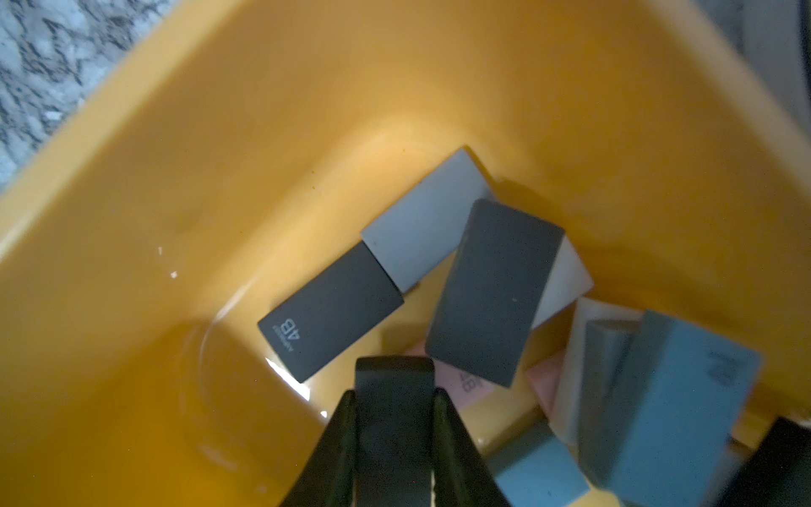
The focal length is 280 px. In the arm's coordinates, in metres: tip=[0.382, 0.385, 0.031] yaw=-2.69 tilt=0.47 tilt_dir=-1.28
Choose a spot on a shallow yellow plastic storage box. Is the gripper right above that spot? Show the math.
Shallow yellow plastic storage box: at (178, 245)
Going straight down, the gripper lands at: (397, 408)
Gap right in the picture ≈ -0.055 m
Gap up in the picture ≈ 0.051 m
Picture right, in the arm's axes = (cos(yaw), sin(yaw)) = (cos(-2.69), sin(-2.69)) = (-0.900, -0.436)
Picture up, in the arm's axes = (-sin(yaw), cos(yaw)) = (0.436, -0.900)
Move = gap right × picture right + gap up × picture up = -0.055 × (-0.900, -0.436) + 0.051 × (0.436, -0.900) = (0.072, -0.022) m
New position = tip + move = (0.382, 0.385) + (0.072, -0.022) = (0.454, 0.363) m
Distance to move = √(0.072² + (-0.022)²) = 0.075 m
Lined up (within 0.02 m)? 0.075 ≥ 0.02, so no
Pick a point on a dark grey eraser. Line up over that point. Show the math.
Dark grey eraser: at (322, 319)
Going straight down, the gripper lands at: (397, 408)
Gap right in the picture ≈ -0.025 m
Gap up in the picture ≈ 0.028 m
Picture right, in the arm's axes = (cos(yaw), sin(yaw)) = (cos(-2.69), sin(-2.69)) = (-0.900, -0.436)
Picture up, in the arm's axes = (-sin(yaw), cos(yaw)) = (0.436, -0.900)
Move = gap right × picture right + gap up × picture up = -0.025 × (-0.900, -0.436) + 0.028 × (0.436, -0.900) = (0.035, -0.014) m
New position = tip + move = (0.382, 0.385) + (0.035, -0.014) = (0.417, 0.371) m
Distance to move = √(0.035² + (-0.014)²) = 0.038 m
Lined up already (within 0.02 m)? 0.038 ≥ 0.02, so no
